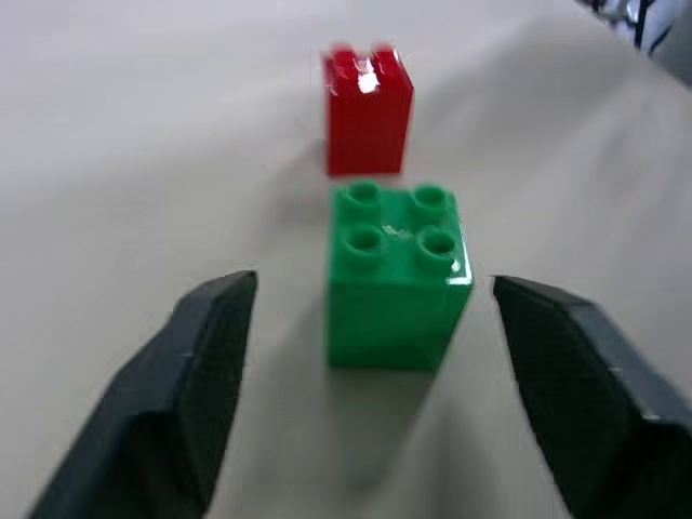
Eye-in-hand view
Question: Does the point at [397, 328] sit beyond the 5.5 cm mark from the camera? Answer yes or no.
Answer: Yes.

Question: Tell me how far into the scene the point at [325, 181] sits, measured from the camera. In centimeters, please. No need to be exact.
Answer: 17

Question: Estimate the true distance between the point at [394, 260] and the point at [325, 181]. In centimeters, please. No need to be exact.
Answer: 8

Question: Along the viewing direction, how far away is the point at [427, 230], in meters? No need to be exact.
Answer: 0.10

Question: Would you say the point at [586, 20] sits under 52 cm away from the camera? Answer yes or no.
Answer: Yes.

